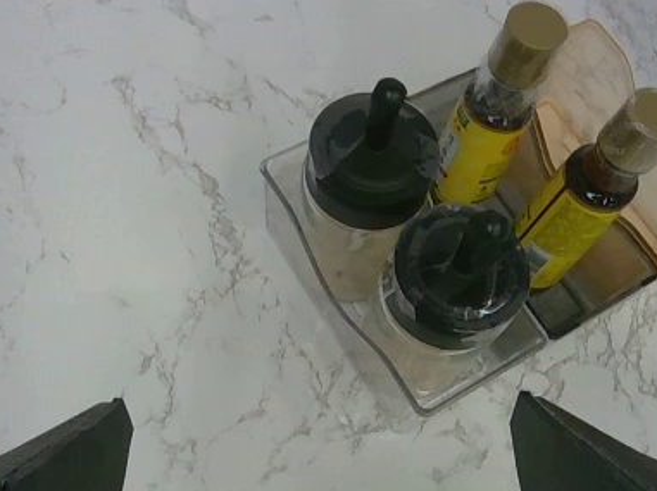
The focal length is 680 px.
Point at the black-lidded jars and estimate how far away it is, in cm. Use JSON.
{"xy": [457, 261], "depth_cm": 29.0}
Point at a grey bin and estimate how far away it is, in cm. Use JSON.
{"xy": [566, 304], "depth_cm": 42.1}
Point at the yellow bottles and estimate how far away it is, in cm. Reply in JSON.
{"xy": [497, 105], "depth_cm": 32.2}
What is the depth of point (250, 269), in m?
0.406
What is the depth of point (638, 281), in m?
0.362
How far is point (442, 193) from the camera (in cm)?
38.9
